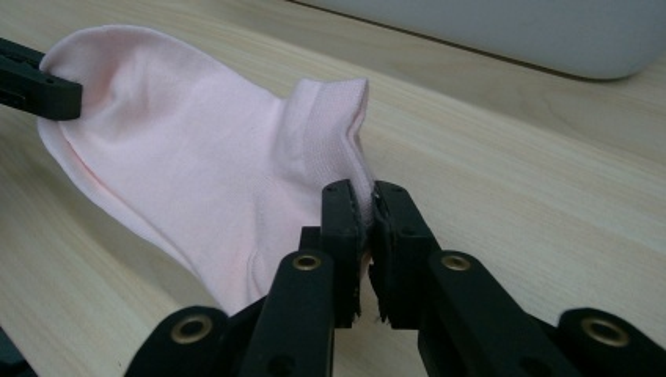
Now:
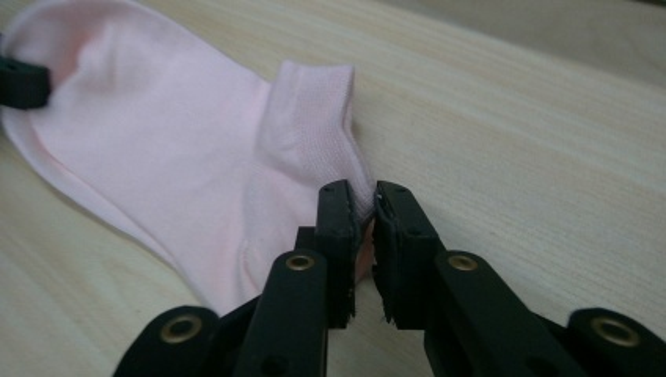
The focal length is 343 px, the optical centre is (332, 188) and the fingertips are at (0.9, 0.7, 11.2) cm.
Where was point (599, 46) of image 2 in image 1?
[525, 105]
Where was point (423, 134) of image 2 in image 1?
[392, 165]
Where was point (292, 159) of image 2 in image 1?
[300, 168]
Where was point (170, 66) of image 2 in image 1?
[193, 89]
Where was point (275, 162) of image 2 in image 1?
[284, 172]
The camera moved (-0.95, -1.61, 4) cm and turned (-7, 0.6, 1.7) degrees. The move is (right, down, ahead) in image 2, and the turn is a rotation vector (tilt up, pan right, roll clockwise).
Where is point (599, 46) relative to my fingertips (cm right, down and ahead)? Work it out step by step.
Same point in image 1: (525, 105)
Lens distortion: small
With the camera's turn undone = (525, 105) rotated by (7, -0.6, -1.7) degrees = (524, 54)
Shift in x = 524 - 599 = -75 px
Pixels from centre = 524 - 332 = 192 px
Depth = (focal length · move right - pixels from centre · move ahead) / shift = (343 · (-0.95) - 192 · 4) / (-75) = (-325.85 - 768) / (-75) = -1093.85 / (-75) = 14.6 cm
Right of the camera = (x - centre x) · depth / focal length = (599 - 332) · 14.6 / 343 = 11.4 cm
Down from the camera = (y - centre y) · depth / focal length = (46 - 188) · 14.6 / 343 = -6.0 cm
From the fingertips = (right, down, depth) - fingertips = (11.4, -6.0, 14.6) - (0.9, 0.7, 11.2) = (10.5, -6.7, 3.4) cm
Would closing now pinch that exact spot? no
